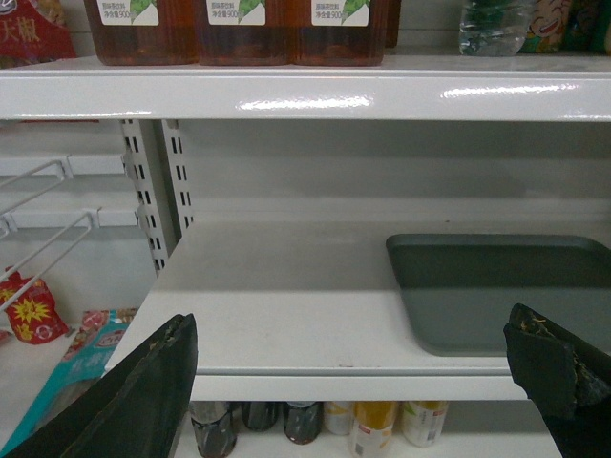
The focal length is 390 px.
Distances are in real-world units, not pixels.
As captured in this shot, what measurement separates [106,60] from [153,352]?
284mm

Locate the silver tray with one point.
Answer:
[496, 287]

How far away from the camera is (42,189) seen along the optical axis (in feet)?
2.063

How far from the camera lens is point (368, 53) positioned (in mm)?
287

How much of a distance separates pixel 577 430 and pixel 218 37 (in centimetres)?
29.9

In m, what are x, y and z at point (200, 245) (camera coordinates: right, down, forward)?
(-0.188, 0.015, 0.622)

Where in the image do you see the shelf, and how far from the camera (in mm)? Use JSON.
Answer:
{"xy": [278, 297], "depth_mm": 511}

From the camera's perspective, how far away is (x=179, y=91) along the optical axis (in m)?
0.259

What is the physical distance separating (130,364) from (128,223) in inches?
26.10

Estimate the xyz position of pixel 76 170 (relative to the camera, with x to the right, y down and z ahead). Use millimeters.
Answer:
(-382, -106, 610)

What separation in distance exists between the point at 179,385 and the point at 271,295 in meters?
0.425

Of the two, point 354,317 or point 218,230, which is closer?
point 354,317

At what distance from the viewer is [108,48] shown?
0.276 metres

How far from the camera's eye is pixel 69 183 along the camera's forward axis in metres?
0.632

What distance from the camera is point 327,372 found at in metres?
0.406

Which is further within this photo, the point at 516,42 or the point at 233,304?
the point at 233,304

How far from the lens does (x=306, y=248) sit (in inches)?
24.26

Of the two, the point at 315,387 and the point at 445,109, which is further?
the point at 315,387

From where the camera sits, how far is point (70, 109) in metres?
0.258
